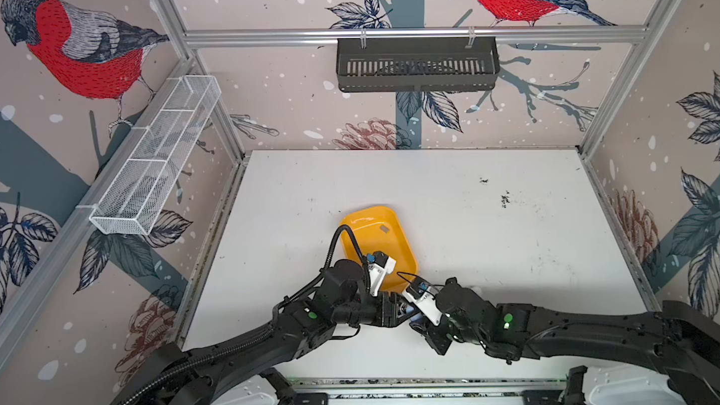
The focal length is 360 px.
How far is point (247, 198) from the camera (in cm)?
112.4
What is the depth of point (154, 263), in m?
0.859
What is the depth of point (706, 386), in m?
0.411
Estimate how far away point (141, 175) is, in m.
0.758
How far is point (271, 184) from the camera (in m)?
1.166
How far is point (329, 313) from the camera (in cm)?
64.8
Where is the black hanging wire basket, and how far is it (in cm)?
(416, 64), 105.8 cm
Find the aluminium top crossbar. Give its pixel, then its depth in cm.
(175, 36), 92.6 cm
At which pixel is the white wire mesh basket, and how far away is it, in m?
(133, 194), 0.726 m
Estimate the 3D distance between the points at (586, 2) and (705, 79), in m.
0.328
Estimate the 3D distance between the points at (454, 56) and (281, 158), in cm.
64.9
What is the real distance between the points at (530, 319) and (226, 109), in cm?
103.3
